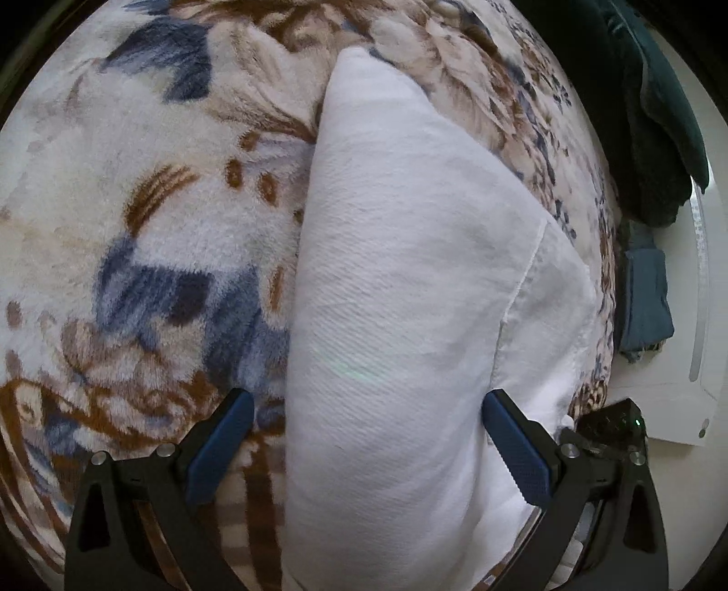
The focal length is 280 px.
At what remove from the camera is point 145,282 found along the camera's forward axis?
0.237ft

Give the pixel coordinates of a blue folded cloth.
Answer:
[646,300]

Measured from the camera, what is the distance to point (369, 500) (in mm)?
76

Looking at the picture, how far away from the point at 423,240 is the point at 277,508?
0.417 feet

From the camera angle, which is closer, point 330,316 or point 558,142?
point 330,316

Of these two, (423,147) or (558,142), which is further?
(558,142)

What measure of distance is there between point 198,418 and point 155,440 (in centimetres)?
2.1

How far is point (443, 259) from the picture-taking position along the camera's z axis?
8.6 cm

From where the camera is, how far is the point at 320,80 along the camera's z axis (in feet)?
0.307

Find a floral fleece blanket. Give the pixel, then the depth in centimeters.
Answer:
[149, 218], 7.0 centimeters

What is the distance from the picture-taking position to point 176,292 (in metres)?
0.079

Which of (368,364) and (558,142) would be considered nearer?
(368,364)

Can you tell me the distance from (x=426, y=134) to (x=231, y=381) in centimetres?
11.1

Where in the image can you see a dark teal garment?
(650, 114)

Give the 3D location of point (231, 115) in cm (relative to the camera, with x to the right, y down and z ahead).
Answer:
(-4.7, -7.4, 7.8)

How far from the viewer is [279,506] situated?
0.104 m

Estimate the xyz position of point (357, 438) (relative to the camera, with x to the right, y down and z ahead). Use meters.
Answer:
(0.000, 0.036, 0.075)

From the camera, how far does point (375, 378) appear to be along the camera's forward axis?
3.01 inches

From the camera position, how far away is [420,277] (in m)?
0.082

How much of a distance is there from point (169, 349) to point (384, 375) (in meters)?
0.070
